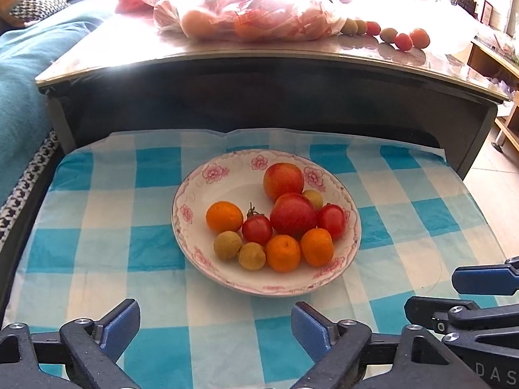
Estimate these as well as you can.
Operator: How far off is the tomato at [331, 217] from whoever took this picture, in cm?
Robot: Depth: 27.5 cm.
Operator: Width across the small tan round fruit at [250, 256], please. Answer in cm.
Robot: About 2.4 cm across.
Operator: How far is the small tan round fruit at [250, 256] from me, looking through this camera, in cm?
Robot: It's 26.3 cm away.
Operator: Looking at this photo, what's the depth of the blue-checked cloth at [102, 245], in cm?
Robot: Maybe 30.0 cm.
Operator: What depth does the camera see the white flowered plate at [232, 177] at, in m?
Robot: Around 0.340 m.
